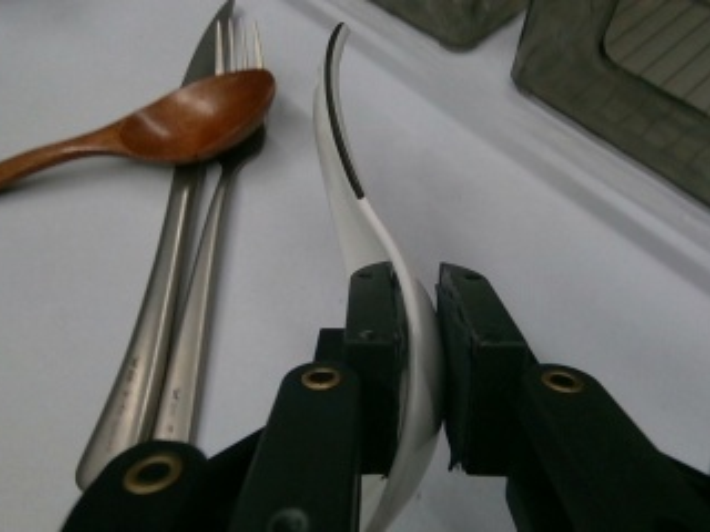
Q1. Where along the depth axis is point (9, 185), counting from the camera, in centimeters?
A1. 20.4

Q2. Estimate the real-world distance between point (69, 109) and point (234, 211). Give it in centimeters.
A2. 10.7

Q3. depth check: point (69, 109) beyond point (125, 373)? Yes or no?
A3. yes

